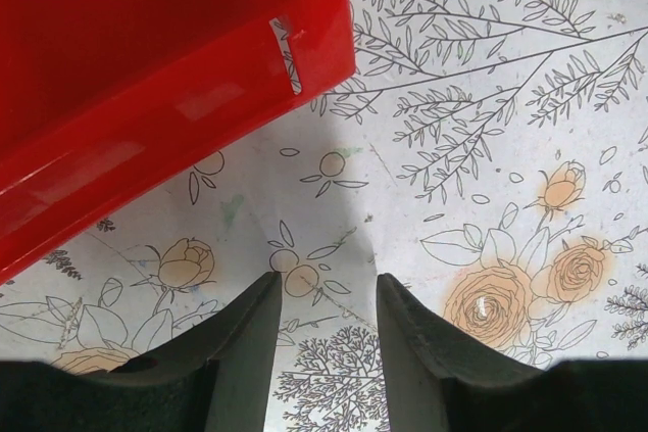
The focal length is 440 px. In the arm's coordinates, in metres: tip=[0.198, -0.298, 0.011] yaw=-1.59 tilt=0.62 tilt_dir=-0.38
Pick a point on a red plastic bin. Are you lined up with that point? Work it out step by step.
Red plastic bin: pixel (86, 81)
Where the gripper would land if lowered straight down: (325, 274)
Error right in the image ≈ -0.068 m
Error up in the image ≈ 0.066 m
Image right, in the arm's axes = (cos(yaw), sin(yaw)) = (cos(-1.59), sin(-1.59)) = (-0.019, -1.000)
Image up, in the arm's axes = (-sin(yaw), cos(yaw)) = (1.000, -0.019)
Move = error right * image right + error up * image up = -0.068 * (-0.019, -1.000) + 0.066 * (1.000, -0.019) = (0.067, 0.067) m
Target = tip + move = (0.198, -0.298) + (0.067, 0.067) = (0.265, -0.231) m
Length of the move = sqrt(0.067^2 + 0.067^2) = 0.095 m
Lined up (within 0.02 m)? 0.095 >= 0.02, so no
